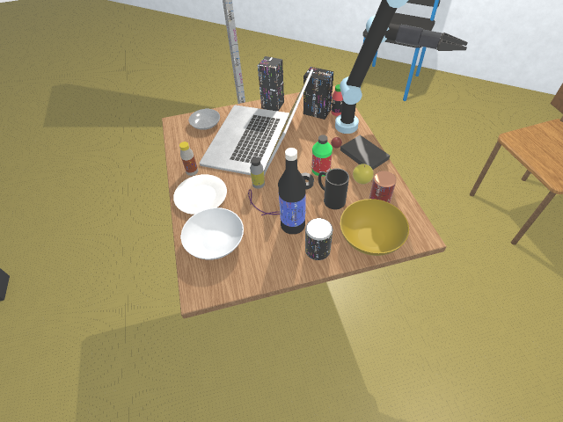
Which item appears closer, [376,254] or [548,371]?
[376,254]

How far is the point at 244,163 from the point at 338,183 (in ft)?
1.13

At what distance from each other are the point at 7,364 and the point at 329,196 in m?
1.76

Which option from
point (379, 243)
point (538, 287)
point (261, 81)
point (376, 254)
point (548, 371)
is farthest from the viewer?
point (538, 287)

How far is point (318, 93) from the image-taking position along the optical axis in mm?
1408

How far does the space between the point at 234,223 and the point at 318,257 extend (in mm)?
279

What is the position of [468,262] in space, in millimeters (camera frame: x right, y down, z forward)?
(1011, 278, 2036)

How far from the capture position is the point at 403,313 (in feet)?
6.13

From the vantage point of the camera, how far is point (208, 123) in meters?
1.49

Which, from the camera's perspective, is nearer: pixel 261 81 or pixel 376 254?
pixel 376 254

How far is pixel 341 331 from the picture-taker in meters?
1.82

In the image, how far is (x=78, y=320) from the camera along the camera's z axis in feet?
6.28

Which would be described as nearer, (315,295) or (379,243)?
(379,243)

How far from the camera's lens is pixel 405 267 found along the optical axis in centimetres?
203.0

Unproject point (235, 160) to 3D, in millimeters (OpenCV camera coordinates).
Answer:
(-164, -180, 1341)

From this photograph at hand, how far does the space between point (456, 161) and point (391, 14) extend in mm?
1665

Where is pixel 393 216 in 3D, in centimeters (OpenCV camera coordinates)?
(33.6, 1.7, 112.9)

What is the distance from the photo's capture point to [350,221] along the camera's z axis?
3.740 ft

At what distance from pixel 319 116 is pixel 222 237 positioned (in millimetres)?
657

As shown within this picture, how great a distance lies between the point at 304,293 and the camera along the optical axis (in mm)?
1959

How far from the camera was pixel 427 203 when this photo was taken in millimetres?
2303

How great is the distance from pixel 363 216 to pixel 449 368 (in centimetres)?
101.5

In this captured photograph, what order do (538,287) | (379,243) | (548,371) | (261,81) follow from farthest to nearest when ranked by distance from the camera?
(538,287), (548,371), (261,81), (379,243)
